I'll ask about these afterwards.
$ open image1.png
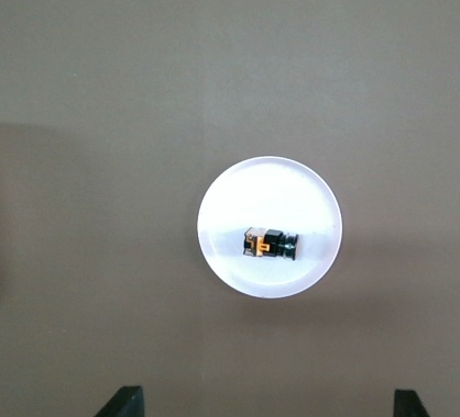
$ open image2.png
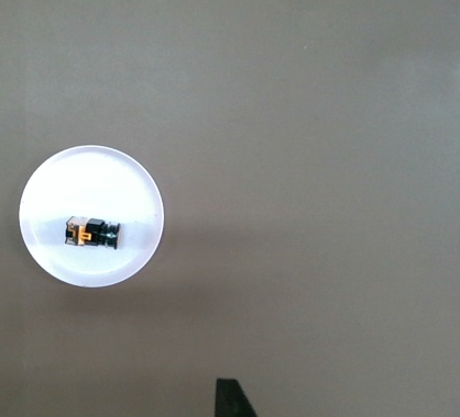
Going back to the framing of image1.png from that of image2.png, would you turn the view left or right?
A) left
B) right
A
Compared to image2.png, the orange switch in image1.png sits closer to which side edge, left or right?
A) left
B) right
B
